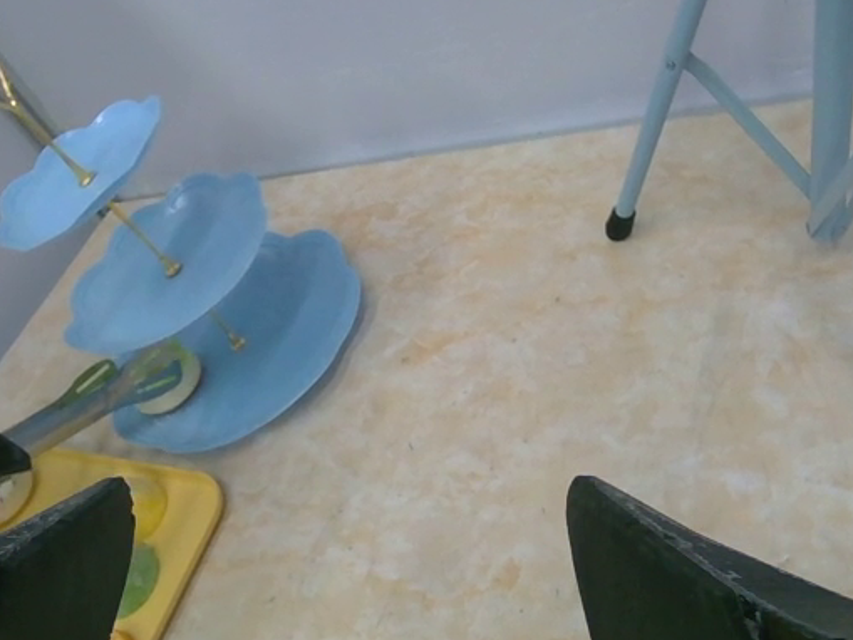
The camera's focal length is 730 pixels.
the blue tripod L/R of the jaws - Right.
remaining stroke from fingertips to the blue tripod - 10 inches.
